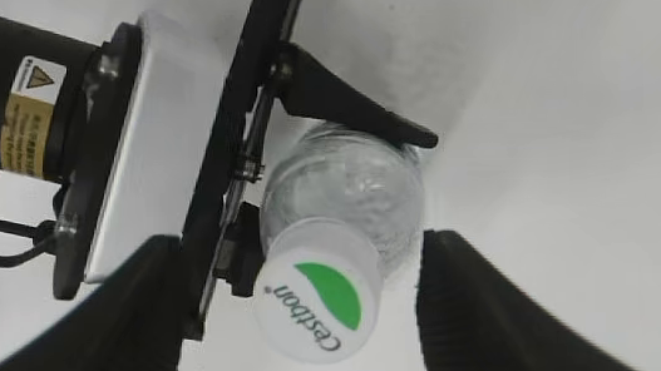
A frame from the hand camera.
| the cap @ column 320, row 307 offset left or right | Right 0.5 centimetres. |
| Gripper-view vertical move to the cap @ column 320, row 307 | Down. |
